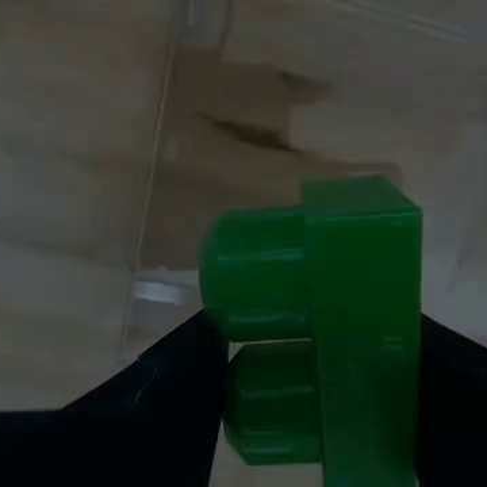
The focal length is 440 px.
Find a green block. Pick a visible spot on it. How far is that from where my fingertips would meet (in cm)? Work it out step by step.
Where the fingertips would meet: pixel (307, 320), depth: about 10.9 cm
Green block: pixel (310, 265), depth: about 7.6 cm
Ahead = object depth - fingertip depth = 7.6 - 10.9 = -3.3 cm
Right of the fingertips: about -0.3 cm
Down from the fingertips: about -1.5 cm
Distance = sqrt(ahead^2 + right^2 + down^2) = sqrt((-3.3)^2 + (-0.3)^2 + (-1.5)^2) = 3.6 cm
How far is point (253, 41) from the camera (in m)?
0.125
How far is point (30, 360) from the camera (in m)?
0.149
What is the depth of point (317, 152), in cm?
13.5
